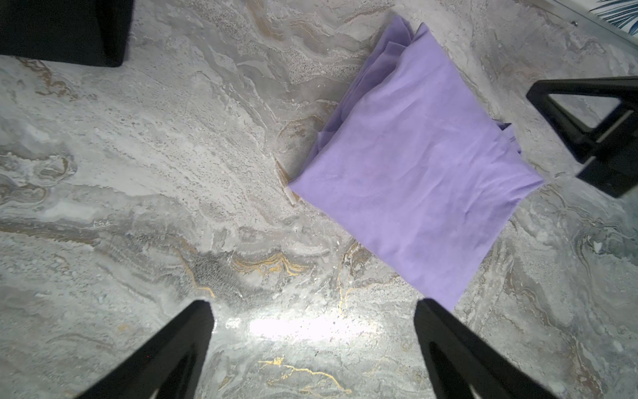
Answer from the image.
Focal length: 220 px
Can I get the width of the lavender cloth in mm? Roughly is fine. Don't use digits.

Two hundred fifty-three millimetres.

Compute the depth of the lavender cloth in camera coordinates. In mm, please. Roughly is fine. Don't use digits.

Two hundred forty-five millimetres.

